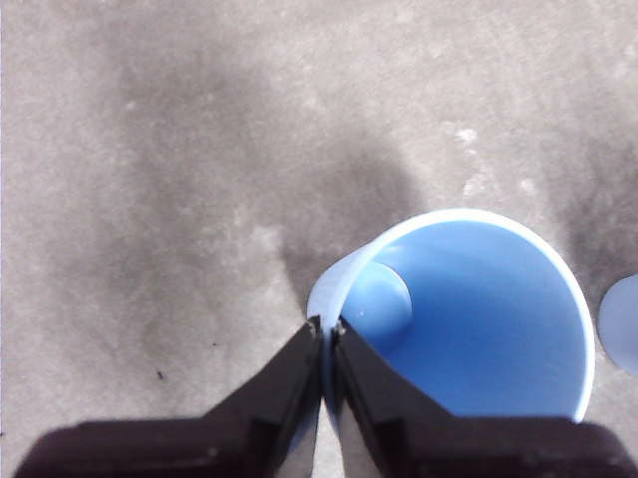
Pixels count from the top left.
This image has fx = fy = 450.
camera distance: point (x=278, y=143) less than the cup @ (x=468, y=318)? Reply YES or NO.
NO

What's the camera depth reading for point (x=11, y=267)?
21.9 centimetres

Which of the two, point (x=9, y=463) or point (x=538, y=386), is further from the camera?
Point (x=9, y=463)

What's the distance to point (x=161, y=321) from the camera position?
22.4 centimetres

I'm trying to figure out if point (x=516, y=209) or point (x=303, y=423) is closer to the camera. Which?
Point (x=303, y=423)

